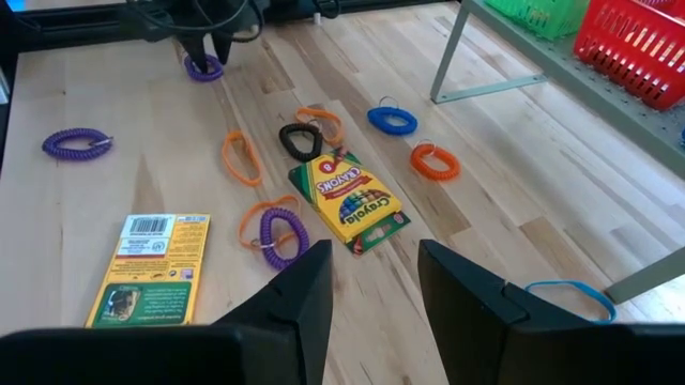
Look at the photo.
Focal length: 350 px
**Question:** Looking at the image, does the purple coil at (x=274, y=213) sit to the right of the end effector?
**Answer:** no

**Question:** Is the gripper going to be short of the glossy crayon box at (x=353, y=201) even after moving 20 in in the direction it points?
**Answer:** no

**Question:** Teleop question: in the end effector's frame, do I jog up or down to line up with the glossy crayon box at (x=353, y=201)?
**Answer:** down

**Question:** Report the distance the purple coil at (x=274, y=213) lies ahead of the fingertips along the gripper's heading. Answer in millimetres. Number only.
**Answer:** 189

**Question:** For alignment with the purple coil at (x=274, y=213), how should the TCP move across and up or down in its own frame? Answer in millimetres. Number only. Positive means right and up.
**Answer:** (-79, -73)

